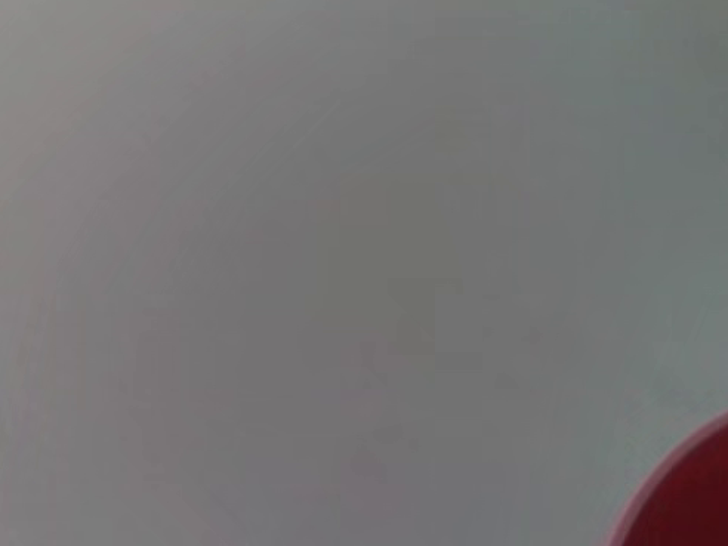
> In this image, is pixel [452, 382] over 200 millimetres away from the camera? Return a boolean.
true
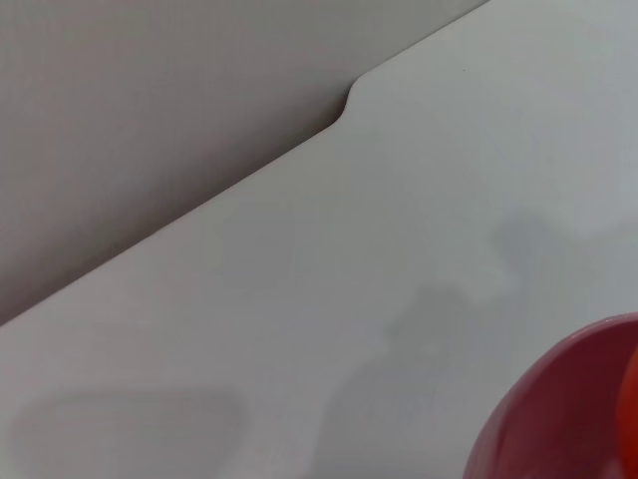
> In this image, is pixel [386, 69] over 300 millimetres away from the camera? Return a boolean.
true
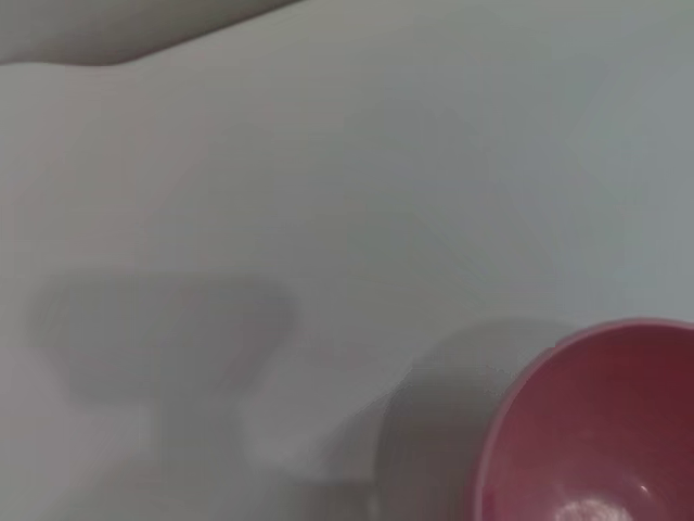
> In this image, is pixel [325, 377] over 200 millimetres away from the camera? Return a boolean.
true
